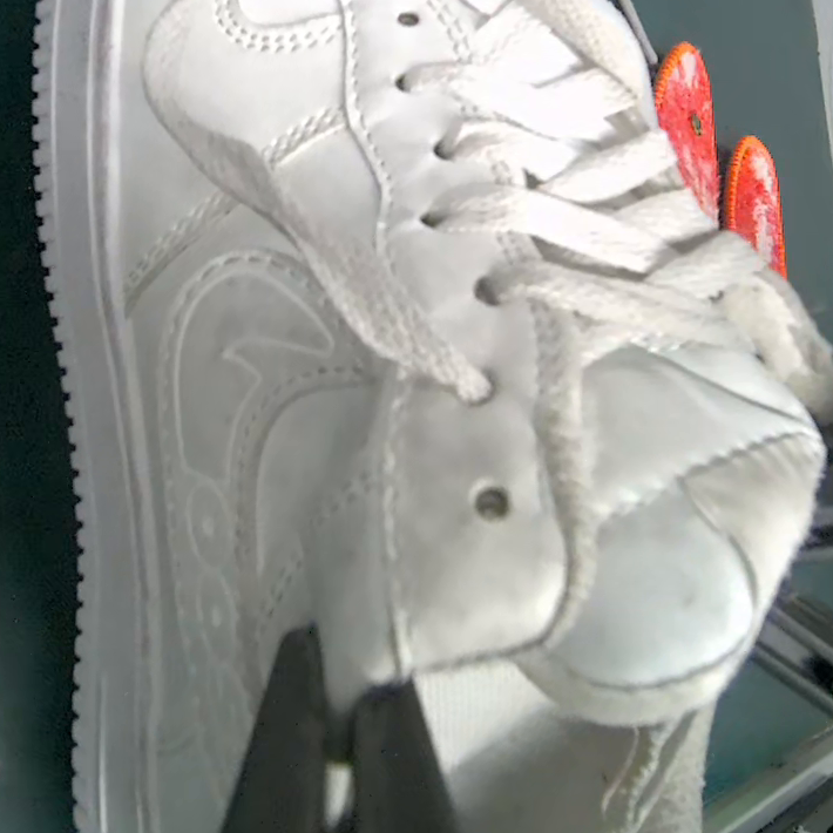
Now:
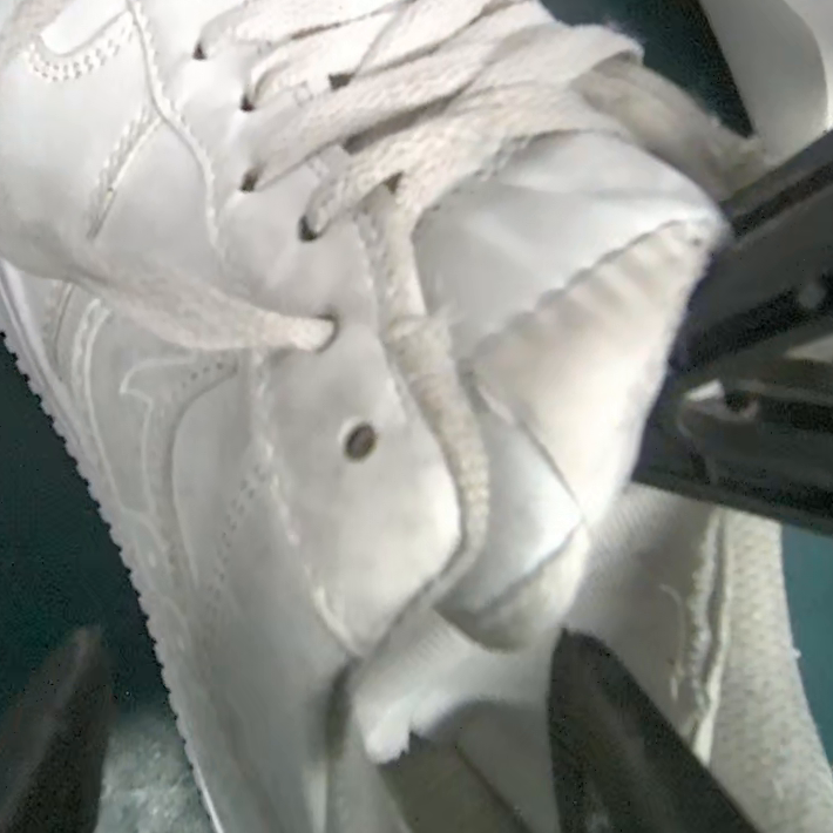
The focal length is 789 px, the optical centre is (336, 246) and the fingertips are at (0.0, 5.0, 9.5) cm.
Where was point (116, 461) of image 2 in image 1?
[192, 421]
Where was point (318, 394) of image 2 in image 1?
[460, 440]
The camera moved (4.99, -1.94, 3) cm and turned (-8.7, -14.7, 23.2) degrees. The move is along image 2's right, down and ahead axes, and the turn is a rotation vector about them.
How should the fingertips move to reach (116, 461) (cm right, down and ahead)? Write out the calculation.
Match in image 1: (192, 421)
Lens distortion: small
Corrected for the turn = (192, 421) rotated by (8.7, 14.7, -23.2) degrees = (447, 302)
Shift in x = 447 - 116 = 331 px
Pixels from centre = 447 - 336 = 111 px
Depth = (focal length · move right - pixels from centre · move ahead) / shift = (789 · 4.99 - 111 · 3) / 331 = (3937.11 - 333) / 331 = 3604.11 / 331 = 10.9 cm
Right of the camera ≈ -3.0 cm
Down from the camera ≈ 2.8 cm
From the fingertips = (right, down, depth) - fingertips = (-3.0, 2.8, 10.9) - (0.0, 5.0, 9.5) = (-3.0, -2.2, 1.4) cm
Between the fingers? no
